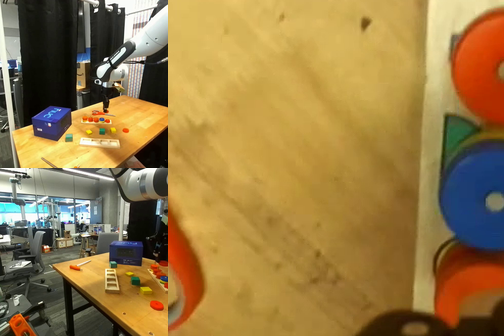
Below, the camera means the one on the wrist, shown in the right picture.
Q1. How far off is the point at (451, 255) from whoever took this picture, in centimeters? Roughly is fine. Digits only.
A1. 27

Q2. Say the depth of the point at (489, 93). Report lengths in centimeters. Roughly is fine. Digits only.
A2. 23

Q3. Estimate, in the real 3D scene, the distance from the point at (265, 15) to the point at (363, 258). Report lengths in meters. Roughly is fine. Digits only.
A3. 0.10

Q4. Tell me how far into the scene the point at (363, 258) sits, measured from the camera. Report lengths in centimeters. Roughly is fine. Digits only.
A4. 29

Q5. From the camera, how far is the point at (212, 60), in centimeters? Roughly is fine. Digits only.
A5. 27

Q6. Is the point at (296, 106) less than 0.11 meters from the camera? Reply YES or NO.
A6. NO

